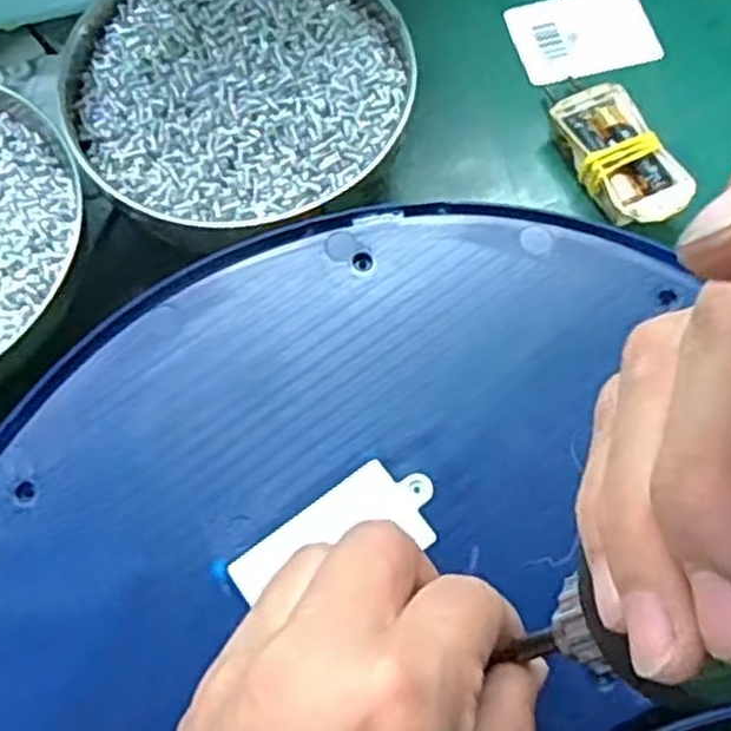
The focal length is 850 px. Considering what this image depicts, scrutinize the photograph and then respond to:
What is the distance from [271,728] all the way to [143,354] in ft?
0.53

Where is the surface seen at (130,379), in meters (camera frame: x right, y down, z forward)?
(-0.082, 0.005, 0.295)

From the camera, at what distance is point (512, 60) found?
0.42 meters

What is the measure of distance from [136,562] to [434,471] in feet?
0.33

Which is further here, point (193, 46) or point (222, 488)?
point (193, 46)

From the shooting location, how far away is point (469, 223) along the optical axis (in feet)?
1.03

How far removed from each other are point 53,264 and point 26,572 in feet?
0.37

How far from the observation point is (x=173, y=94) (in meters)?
0.34

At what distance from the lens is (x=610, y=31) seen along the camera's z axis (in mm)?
423

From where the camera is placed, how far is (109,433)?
0.950 feet

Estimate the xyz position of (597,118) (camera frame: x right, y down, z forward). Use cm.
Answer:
(10.8, -11.6, 39.4)

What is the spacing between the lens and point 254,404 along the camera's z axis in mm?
292

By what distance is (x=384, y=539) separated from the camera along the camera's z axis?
215mm

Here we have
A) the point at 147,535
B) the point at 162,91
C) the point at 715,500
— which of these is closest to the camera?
the point at 715,500

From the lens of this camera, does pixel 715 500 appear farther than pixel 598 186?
No

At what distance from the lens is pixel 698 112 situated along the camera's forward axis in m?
0.42

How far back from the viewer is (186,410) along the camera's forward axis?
0.29 metres

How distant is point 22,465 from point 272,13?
212mm

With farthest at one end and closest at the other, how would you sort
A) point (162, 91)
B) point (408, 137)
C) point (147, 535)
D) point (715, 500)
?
point (408, 137)
point (162, 91)
point (147, 535)
point (715, 500)

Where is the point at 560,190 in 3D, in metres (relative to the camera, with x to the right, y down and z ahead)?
(0.092, -0.082, 0.397)

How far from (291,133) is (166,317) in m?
0.10

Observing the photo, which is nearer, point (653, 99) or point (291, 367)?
point (291, 367)

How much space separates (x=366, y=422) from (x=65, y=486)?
102 mm
